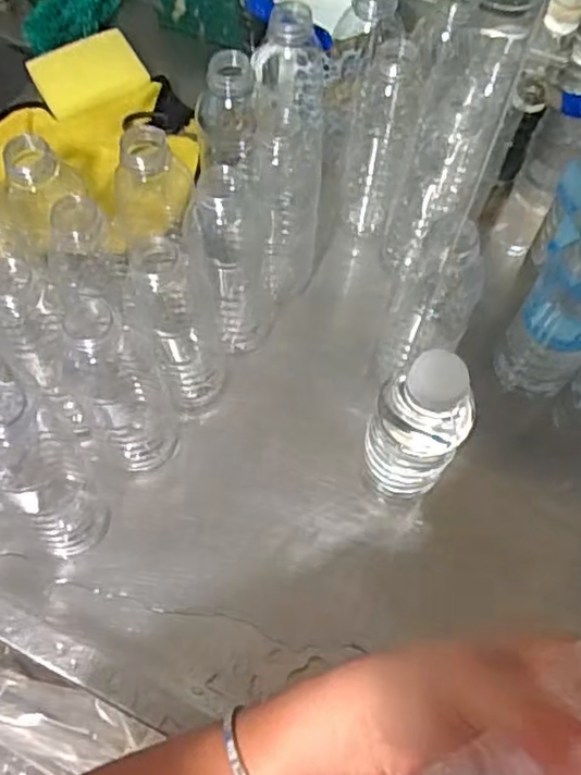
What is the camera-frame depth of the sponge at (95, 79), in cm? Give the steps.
Edges: (38, 93), (138, 56)
Physical size across the line of sight ≈ 10.2 cm
Size in pixels = sqrt((138 - 38)^2 + (93 - 56)^2) = 107 px
Focal length ≈ 730 px
Distance = focal length * physical size / size in pixels = 730 * 10.2 / 107 = 69.6 cm
